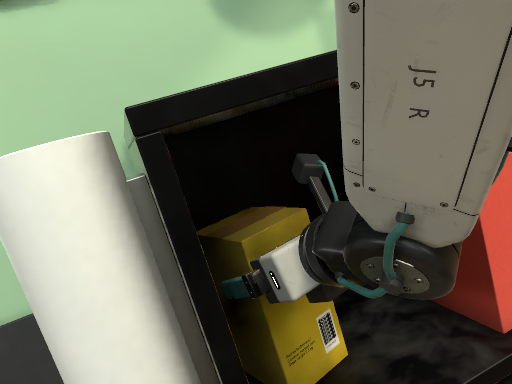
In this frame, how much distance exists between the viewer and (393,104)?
17.1cm

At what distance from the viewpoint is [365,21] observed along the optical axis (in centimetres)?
14.7

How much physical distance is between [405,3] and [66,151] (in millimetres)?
228

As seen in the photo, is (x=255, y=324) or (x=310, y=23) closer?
(x=255, y=324)

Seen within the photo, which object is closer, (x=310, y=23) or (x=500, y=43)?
(x=500, y=43)

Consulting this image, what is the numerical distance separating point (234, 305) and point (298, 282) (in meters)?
0.146

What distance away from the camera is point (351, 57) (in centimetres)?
16.3

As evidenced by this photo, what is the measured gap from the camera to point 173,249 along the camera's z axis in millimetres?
308

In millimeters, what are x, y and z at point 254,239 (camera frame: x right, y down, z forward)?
(-2, 51, 417)

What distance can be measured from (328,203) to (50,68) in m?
0.456

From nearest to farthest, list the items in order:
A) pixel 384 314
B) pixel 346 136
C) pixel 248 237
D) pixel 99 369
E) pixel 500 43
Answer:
pixel 500 43
pixel 346 136
pixel 99 369
pixel 248 237
pixel 384 314

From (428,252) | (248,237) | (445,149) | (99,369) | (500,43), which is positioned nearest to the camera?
(500,43)

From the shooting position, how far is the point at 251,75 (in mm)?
302

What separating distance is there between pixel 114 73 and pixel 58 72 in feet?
0.252

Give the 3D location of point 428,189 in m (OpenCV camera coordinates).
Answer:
(0.090, -0.001, 0.204)

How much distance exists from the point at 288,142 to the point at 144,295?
0.438 meters

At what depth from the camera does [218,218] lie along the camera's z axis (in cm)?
65.1

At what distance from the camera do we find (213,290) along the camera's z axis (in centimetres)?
30.6

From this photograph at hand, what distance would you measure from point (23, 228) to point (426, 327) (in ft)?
1.538

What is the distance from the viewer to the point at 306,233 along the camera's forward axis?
0.367 m

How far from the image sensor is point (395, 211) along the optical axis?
23.2 cm

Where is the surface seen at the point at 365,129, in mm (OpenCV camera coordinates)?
(53, -30, 190)

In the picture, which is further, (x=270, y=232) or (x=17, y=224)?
(x=270, y=232)
